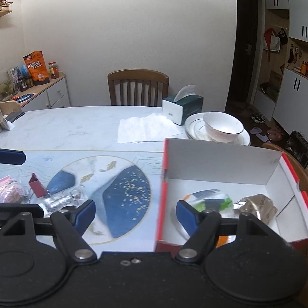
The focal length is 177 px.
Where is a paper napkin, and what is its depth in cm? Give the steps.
Position in the image: (145, 129)
Edges: (118, 128), (179, 126)
Apparent span = √((179 - 118)² + (128 - 126)²) = 61 px
Physical span ≈ 20.0 cm
Depth = focal length × physical span / apparent span = 177 × 20.0 / 61 = 58.0 cm
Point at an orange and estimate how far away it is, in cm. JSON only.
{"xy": [223, 240], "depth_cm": 23.3}
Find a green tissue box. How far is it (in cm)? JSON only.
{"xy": [182, 106], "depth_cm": 52.6}
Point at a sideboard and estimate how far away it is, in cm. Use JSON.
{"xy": [45, 92], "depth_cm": 97.6}
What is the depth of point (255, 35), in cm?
180.9
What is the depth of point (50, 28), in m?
0.931
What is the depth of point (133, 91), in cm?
126.3
